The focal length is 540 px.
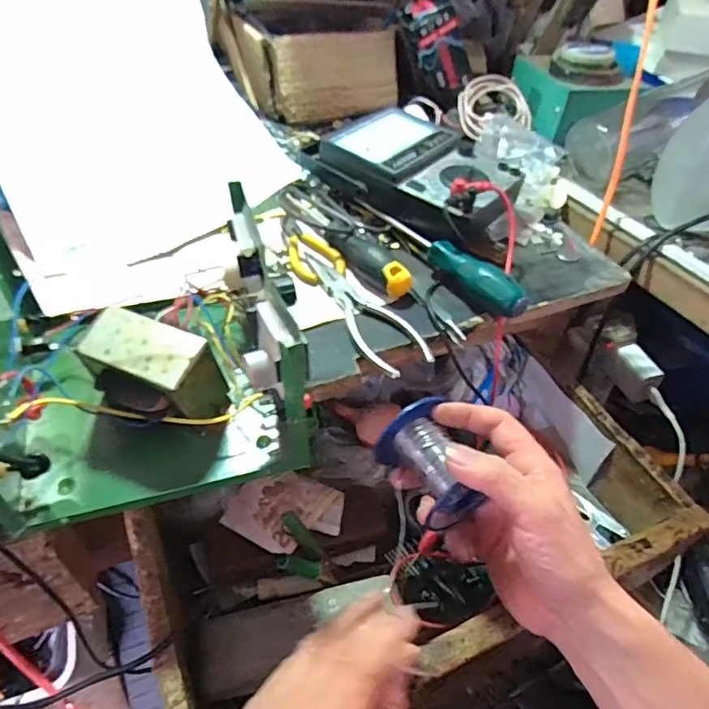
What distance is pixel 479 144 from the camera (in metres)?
0.58

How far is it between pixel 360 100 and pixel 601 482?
480 mm

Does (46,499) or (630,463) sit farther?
(630,463)

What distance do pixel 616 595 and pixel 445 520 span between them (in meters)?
0.11

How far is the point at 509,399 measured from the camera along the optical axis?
1.798ft

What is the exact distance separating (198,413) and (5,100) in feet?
1.17

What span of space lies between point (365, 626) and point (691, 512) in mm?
272

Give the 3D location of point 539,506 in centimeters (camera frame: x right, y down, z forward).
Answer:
(10.4, 8.5, 30.3)

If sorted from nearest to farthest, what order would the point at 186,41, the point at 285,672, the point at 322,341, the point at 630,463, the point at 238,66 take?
the point at 285,672 < the point at 322,341 < the point at 630,463 < the point at 186,41 < the point at 238,66

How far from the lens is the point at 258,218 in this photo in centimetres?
50.7

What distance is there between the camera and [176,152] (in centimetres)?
52.2

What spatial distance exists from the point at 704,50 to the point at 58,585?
0.82 meters

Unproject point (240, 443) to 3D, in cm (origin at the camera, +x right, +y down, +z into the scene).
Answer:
(-7.1, 5.5, 33.5)

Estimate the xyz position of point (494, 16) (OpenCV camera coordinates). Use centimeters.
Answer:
(17.9, -43.2, 69.1)

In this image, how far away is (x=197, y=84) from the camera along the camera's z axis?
0.55 m

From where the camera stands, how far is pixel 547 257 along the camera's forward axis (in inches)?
19.35

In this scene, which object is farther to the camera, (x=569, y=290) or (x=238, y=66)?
(x=238, y=66)

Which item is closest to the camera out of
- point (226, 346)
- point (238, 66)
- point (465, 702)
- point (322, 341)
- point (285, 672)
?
point (285, 672)

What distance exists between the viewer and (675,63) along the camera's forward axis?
2.084 feet

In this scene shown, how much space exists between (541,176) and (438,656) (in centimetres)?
45.9

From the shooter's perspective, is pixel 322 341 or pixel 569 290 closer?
pixel 322 341

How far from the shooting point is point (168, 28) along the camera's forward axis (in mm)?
553

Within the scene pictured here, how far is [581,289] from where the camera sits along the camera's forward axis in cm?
46.0
